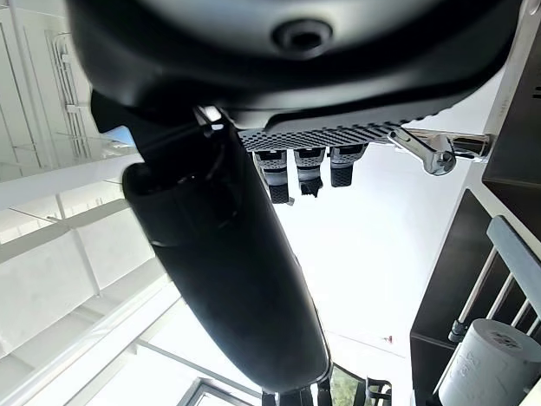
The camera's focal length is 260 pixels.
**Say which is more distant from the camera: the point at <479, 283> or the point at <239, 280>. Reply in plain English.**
The point at <479, 283>.

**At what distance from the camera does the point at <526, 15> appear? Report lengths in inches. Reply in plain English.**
Close to 14 inches.

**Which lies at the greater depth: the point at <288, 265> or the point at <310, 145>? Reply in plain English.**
That would be the point at <310, 145>.

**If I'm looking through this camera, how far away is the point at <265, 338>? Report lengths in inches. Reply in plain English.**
I'd estimate 3 inches.

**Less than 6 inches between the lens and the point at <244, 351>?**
Yes

